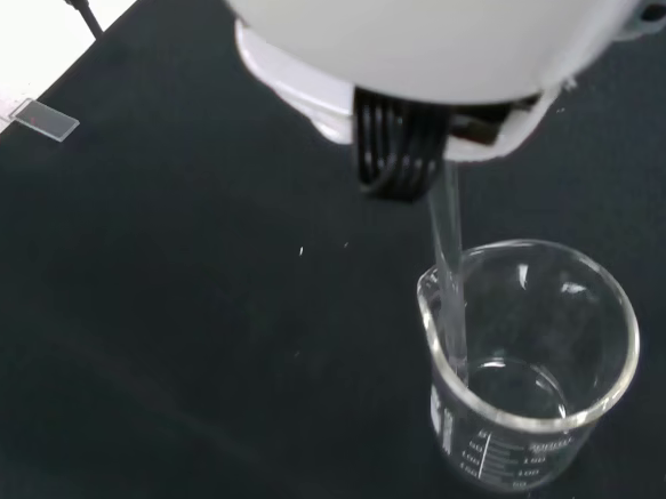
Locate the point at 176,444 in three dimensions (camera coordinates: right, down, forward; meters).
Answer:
(-0.072, 0.090, 0.323)

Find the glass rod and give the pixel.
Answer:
(449, 273)

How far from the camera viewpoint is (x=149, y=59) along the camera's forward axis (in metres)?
0.466

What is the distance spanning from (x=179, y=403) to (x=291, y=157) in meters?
0.155

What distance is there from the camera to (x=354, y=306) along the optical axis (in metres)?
0.350

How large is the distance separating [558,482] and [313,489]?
0.104m

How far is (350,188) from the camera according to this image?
390 mm

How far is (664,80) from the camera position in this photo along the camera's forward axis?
0.404 meters

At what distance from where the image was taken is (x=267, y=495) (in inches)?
12.05

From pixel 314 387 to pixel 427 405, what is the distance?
5.3 cm

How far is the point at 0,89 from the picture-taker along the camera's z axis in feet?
4.653

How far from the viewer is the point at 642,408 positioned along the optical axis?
30.7 centimetres

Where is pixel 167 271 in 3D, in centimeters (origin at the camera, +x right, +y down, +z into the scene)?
(-8.9, 1.2, 37.5)

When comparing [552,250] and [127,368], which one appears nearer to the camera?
[552,250]

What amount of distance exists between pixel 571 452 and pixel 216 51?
333 millimetres

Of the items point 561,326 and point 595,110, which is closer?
point 561,326

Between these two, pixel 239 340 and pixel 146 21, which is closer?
pixel 239 340

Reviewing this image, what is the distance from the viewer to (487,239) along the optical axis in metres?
0.362
